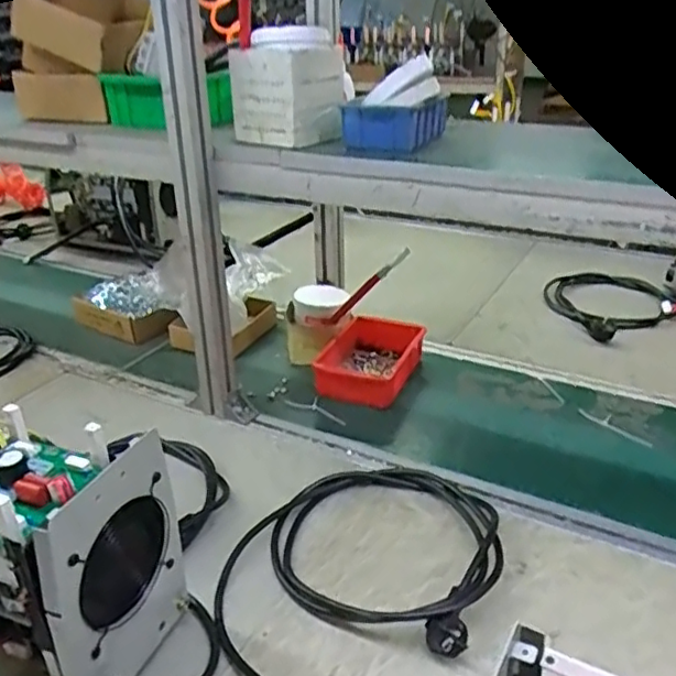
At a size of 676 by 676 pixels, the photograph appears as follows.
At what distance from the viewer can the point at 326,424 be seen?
102.3 centimetres

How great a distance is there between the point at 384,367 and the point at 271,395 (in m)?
0.198

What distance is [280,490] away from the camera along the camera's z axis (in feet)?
2.790

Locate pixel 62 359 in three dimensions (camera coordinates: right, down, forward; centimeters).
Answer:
(-48.4, 3.8, 118.7)

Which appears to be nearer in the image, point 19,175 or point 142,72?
point 142,72

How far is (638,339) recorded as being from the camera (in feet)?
4.081

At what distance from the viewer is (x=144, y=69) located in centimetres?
92.4

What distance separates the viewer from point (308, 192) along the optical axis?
2.670 ft

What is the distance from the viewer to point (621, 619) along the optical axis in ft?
2.258

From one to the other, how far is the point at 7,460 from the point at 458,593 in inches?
17.50

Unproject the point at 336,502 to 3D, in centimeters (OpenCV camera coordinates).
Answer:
(-0.2, 20.6, 84.4)

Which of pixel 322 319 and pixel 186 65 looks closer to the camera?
pixel 186 65

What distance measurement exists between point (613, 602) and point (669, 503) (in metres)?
0.192

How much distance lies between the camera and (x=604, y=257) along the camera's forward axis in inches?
61.38

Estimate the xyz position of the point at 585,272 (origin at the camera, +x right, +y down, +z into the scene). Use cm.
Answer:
(55.1, -14.6, 150.6)

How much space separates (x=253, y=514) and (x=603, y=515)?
1.421 ft

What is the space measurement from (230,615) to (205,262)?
1.485 feet

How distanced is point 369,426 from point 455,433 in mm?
127

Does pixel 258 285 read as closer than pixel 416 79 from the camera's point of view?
No

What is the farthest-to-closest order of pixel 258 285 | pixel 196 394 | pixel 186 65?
pixel 258 285
pixel 196 394
pixel 186 65

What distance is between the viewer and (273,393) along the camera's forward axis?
3.515 ft

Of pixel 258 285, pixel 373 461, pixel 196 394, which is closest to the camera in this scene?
pixel 373 461

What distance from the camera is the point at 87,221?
1.660 metres
